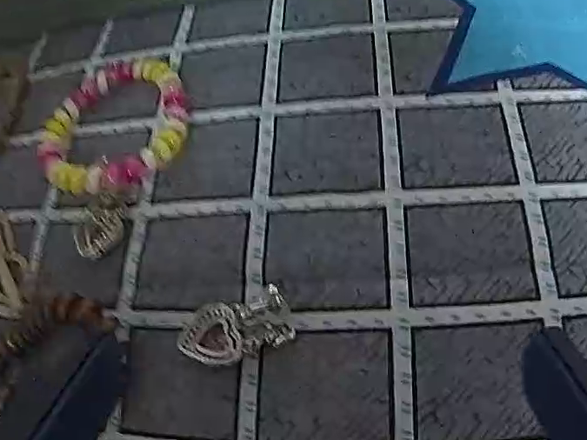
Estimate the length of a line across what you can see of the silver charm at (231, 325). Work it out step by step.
Actual size ≈ 1.7 cm
Edges: (224, 302), (242, 356)
Apparent size = √((242 − 224)² + (356 − 302)²) = 57 px
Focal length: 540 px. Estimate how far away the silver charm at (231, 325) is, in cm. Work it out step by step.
Depth = focal length × actual size ÷ apparent size = 540 × 1.7 ÷ 57 = 16.1 cm
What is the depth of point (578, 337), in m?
0.133
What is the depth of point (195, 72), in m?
0.210
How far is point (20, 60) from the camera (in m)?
0.242
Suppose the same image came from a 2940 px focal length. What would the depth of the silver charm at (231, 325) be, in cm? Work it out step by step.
Depth = focal length × actual size ÷ apparent size = 2940 × 1.7 ÷ 57 = 87.7 cm
